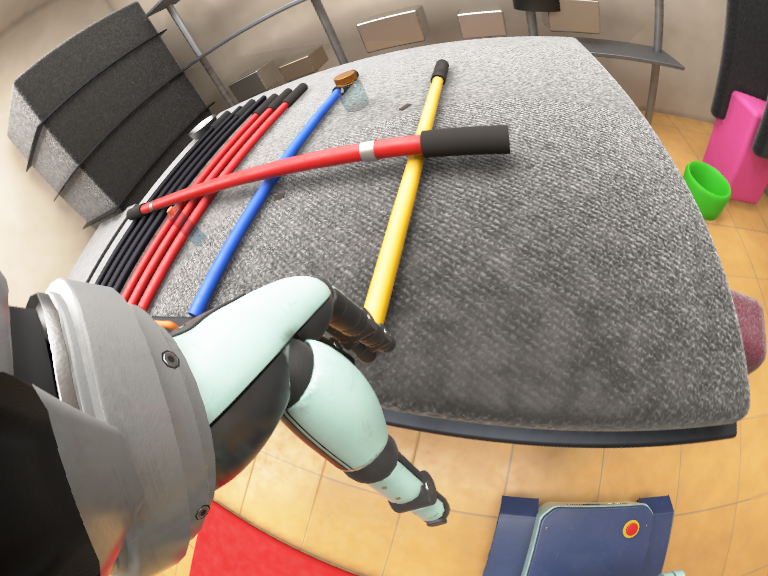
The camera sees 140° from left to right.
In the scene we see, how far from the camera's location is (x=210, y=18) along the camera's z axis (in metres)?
1.501

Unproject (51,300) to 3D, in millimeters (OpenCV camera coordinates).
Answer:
(-59, 2, 33)

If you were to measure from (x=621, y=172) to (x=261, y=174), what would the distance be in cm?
63.2

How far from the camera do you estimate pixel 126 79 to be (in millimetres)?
1112

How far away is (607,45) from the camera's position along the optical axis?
0.926 metres

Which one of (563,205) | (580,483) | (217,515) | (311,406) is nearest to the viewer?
(311,406)

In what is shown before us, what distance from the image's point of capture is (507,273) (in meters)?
0.332

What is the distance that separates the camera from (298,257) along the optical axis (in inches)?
17.92

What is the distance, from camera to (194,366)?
0.057 metres

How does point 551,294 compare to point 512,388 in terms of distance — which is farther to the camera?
point 551,294

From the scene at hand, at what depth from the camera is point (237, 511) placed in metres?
0.923

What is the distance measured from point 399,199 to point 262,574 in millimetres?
1257

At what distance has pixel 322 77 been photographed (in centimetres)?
100.8

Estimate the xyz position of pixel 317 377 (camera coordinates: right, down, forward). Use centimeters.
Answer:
(-1.9, 2.5, 8.5)

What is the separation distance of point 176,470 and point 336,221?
45.7cm

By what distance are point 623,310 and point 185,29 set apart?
2.530 meters

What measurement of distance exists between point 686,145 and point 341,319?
2310 mm

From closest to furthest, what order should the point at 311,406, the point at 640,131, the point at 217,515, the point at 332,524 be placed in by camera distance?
1. the point at 311,406
2. the point at 640,131
3. the point at 332,524
4. the point at 217,515

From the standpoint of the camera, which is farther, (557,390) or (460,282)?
(460,282)

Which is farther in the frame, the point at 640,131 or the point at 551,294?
the point at 640,131

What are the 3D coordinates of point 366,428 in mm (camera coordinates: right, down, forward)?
(-5, 44, 91)

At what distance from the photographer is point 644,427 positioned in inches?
8.16

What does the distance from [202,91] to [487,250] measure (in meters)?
3.065
